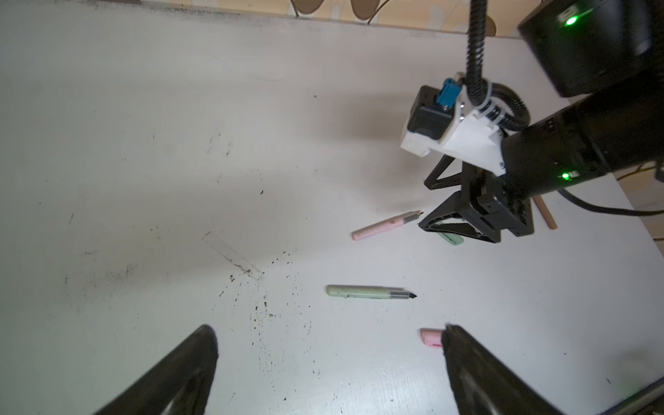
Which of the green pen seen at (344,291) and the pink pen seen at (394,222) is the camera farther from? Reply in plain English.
Of the green pen seen at (344,291) and the pink pen seen at (394,222), the more distant from the viewpoint is the pink pen.
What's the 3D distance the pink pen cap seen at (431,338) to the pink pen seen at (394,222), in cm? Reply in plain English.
The actual distance between the pink pen cap seen at (431,338) and the pink pen seen at (394,222) is close to 14.9 cm.
